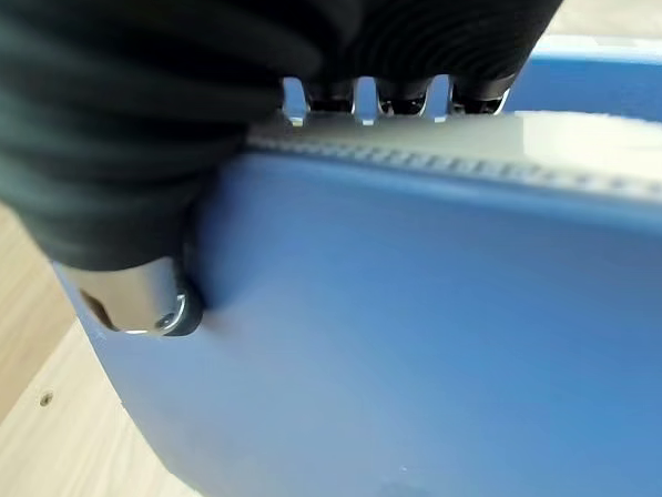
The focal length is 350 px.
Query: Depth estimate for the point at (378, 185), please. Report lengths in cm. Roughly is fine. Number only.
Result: 6
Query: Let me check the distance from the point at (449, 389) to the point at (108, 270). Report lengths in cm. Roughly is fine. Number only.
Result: 8
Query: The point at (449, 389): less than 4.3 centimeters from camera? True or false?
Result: false
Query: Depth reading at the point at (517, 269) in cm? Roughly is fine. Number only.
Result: 6
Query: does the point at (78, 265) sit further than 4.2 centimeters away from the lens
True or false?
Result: true
